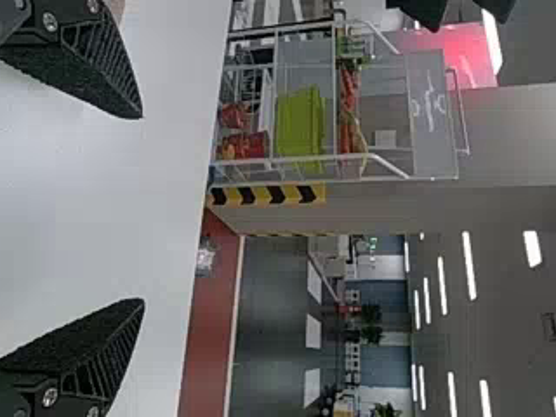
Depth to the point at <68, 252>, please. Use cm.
30.5 cm
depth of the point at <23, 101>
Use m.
0.268 m
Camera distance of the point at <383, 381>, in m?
13.482 m
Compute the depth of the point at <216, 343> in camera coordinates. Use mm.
2873 mm
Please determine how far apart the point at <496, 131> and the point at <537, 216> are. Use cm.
69.6 cm
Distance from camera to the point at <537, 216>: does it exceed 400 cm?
No
